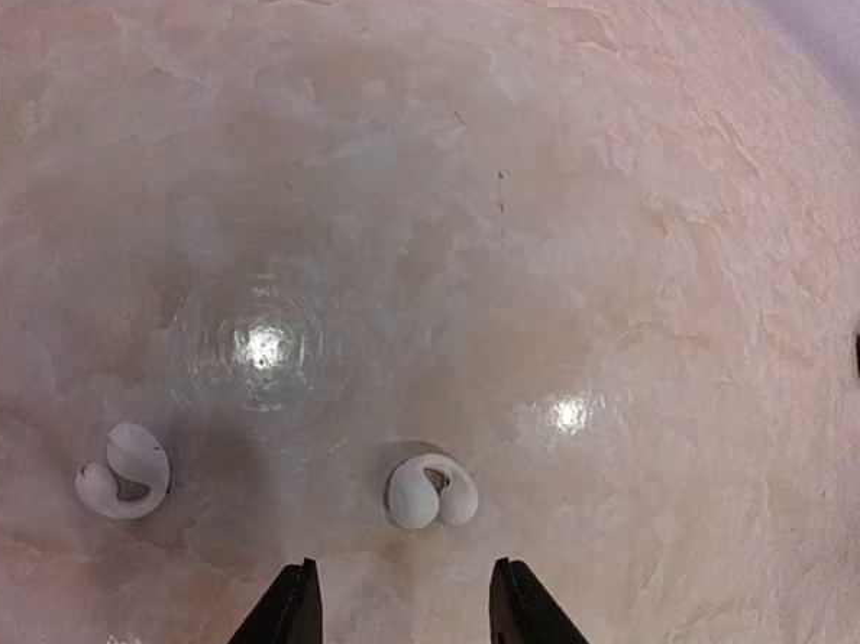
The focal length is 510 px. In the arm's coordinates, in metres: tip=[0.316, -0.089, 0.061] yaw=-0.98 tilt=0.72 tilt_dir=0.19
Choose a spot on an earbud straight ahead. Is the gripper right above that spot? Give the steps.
Earbud straight ahead: at (430, 492)
Where the gripper would land: (345, 536)
Error right in the picture ≈ 0.023 m
Error up in the picture ≈ 0.014 m
Picture right, in the arm's axes = (cos(yaw), sin(yaw)) = (cos(-0.98), sin(-0.98)) = (0.557, -0.830)
Picture up, in the arm's axes = (-sin(yaw), cos(yaw)) = (0.830, 0.557)
Move = error right × picture right + error up × picture up = 0.023 × (0.557, -0.830) + 0.014 × (0.830, 0.557) = (0.024, -0.011) m
Goal = tip + move = (0.316, -0.089) + (0.024, -0.011) = (0.340, -0.100) m
Length of the move = √(0.024² + (-0.011)²) = 0.026 m
Lined up (within 0.02 m)? 0.026 ≥ 0.02, so no
